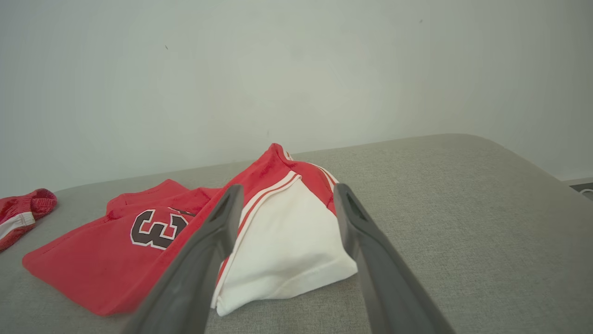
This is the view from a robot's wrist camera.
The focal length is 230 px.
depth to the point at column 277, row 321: 184 mm
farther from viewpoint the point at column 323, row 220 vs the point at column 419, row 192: The point at column 419, row 192
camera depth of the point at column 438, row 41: 470 mm
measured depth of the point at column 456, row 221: 237 mm
